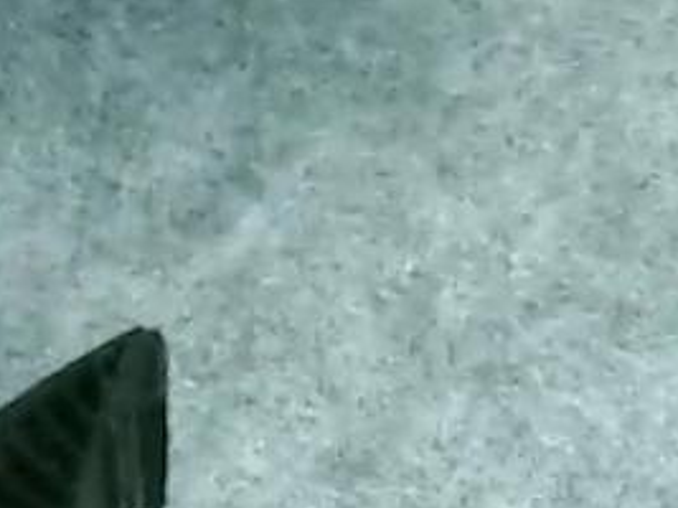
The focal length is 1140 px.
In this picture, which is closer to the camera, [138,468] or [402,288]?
[138,468]

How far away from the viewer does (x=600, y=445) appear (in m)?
0.18

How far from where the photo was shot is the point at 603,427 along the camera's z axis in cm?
18.0

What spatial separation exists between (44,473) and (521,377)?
0.09 metres

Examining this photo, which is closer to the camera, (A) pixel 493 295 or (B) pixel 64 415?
(B) pixel 64 415

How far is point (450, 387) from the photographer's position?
6.89 inches

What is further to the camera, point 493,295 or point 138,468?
point 493,295

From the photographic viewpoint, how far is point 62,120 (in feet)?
0.52

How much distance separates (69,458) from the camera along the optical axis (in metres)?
0.10

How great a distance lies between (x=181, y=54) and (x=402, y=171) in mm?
36

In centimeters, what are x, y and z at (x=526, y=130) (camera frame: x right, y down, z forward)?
(2.7, -1.8, 16.8)

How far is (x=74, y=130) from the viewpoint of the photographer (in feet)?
0.52

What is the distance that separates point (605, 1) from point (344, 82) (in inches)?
1.55

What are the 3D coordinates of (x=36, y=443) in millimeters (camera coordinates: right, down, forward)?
(-27, 17, 103)

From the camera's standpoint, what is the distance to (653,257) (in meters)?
0.17

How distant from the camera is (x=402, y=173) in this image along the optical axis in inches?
6.55

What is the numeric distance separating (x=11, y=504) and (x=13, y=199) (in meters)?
0.07

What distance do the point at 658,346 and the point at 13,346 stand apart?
0.10m

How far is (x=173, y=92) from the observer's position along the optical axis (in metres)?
0.16

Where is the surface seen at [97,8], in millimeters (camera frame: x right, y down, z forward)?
(-33, -34, 155)
